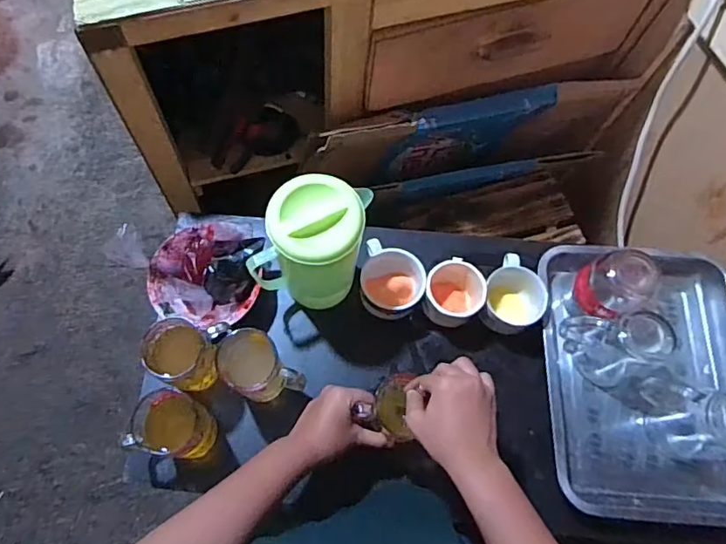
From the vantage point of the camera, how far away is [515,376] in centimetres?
75.8

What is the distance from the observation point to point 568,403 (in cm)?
73.4

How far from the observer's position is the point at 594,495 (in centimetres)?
69.2

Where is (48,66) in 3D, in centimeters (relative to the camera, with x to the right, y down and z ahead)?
(-116.5, -76.2, 186.6)

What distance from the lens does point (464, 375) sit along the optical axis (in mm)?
535

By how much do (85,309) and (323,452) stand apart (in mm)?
1253

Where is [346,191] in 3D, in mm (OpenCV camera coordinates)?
(-20, -91, 599)

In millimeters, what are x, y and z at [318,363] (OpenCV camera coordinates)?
(-64, 131, 749)

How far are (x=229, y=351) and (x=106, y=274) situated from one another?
1.132 meters

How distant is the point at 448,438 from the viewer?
508 mm

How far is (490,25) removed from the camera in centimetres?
73.5

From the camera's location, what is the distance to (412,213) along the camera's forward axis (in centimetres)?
94.5

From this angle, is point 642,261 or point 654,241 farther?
point 654,241

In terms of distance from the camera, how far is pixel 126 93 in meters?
0.646

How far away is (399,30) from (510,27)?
16.0cm

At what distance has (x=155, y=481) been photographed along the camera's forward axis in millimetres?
666

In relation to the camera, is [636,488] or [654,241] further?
[654,241]

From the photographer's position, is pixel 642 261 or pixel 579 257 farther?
pixel 579 257

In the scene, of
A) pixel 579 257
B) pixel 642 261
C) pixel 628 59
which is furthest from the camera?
pixel 628 59

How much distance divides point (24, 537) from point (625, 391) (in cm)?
147.2

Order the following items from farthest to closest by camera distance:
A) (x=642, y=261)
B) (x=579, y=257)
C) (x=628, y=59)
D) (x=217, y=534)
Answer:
(x=628, y=59) > (x=579, y=257) > (x=642, y=261) > (x=217, y=534)

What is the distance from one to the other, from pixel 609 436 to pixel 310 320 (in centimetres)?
42.6

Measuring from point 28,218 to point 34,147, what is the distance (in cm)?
28.5
